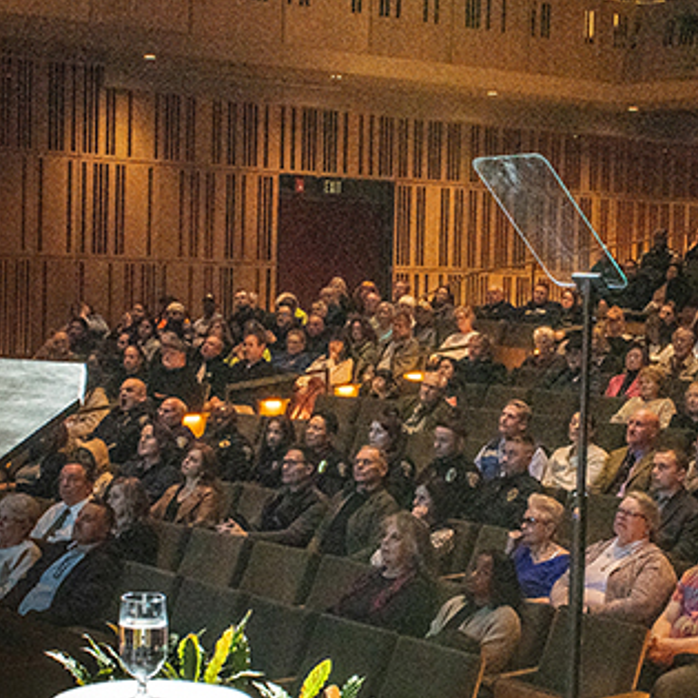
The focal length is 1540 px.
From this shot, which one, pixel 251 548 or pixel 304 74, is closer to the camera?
pixel 251 548

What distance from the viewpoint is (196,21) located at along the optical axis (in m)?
10.4

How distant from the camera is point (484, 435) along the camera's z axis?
22.0ft

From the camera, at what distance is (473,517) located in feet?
17.0

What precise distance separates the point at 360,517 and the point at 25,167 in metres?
7.01

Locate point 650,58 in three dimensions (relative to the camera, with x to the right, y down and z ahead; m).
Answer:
(2.42, -2.33, 12.58)

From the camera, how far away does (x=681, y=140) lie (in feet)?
45.1

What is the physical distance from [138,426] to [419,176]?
23.7 feet

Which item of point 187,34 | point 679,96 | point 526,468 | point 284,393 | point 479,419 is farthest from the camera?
point 679,96

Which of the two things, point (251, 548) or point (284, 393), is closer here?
point (251, 548)

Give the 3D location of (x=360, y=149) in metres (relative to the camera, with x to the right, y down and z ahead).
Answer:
(0.09, -1.70, 13.29)

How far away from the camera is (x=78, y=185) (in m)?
11.8

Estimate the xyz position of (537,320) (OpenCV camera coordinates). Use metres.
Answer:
(1.22, -0.18, 10.10)

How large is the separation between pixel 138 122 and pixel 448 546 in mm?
7830

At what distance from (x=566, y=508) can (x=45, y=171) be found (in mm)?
7657

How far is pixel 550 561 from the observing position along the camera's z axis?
179 inches

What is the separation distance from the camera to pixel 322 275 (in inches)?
517

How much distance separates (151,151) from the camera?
12.2m

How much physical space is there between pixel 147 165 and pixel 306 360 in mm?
3766

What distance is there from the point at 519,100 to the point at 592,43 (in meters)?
0.72

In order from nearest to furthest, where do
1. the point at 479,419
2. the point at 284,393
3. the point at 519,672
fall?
1. the point at 519,672
2. the point at 479,419
3. the point at 284,393

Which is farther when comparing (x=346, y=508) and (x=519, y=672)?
(x=346, y=508)

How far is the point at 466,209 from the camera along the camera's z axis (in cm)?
1387
